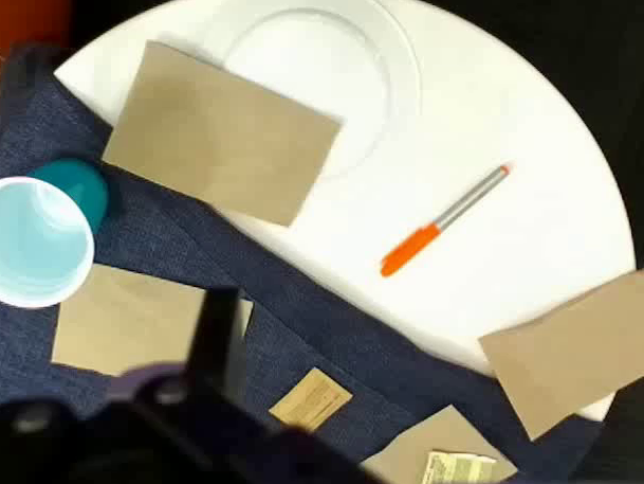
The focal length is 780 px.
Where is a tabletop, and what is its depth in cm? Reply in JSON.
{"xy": [519, 104], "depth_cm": 62.1}
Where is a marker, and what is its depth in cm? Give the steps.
Pixel: (441, 223)
Opposite edges: (381, 272), (509, 169)
Apparent size = sqrt((509 - 381)^2 + (272 - 169)^2) = 164 px
Physical size ≈ 13.6 cm
Distance = focal length * physical size / apparent size = 780 * 13.6 / 164 = 64.7 cm
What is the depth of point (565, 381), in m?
0.70
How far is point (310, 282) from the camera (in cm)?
67.1
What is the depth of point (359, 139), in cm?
62.9
